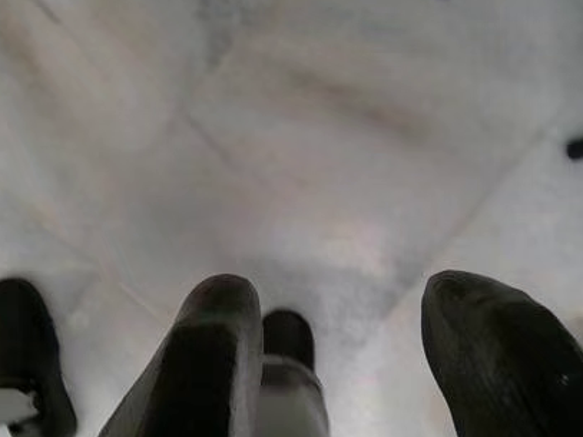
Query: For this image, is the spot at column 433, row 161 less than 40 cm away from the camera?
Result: no
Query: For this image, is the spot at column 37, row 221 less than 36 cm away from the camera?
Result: no
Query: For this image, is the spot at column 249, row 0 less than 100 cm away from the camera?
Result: yes
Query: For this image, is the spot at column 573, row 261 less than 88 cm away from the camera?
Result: yes
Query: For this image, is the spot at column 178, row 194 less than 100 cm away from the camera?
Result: yes
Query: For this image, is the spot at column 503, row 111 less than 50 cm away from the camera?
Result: no
